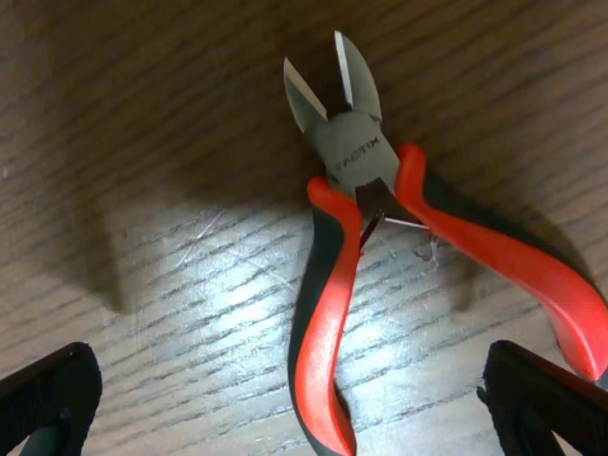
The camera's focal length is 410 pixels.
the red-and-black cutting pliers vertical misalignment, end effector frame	5.3 cm up.
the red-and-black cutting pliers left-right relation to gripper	Right.
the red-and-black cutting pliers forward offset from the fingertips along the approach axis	1.0 cm.
